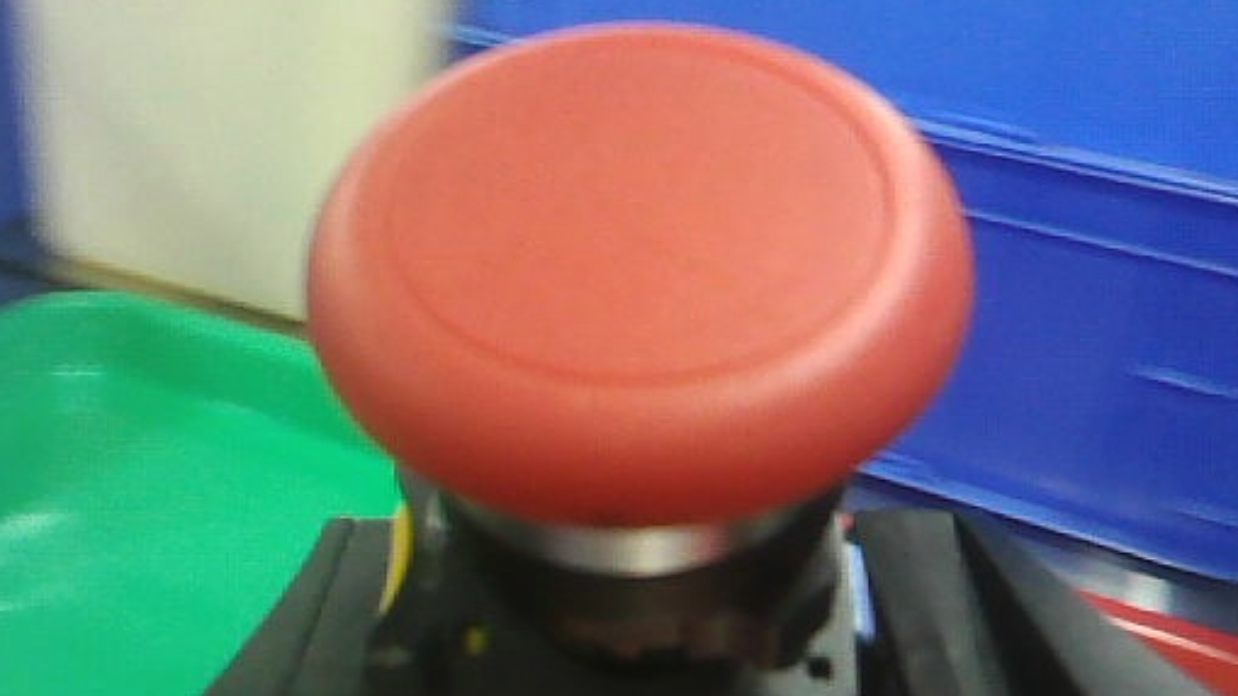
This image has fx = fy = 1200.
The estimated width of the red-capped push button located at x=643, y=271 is 4.4 cm.
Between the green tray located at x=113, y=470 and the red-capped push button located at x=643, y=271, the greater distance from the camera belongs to the green tray.
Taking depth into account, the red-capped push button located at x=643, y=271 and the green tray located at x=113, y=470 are 46.6 cm apart.
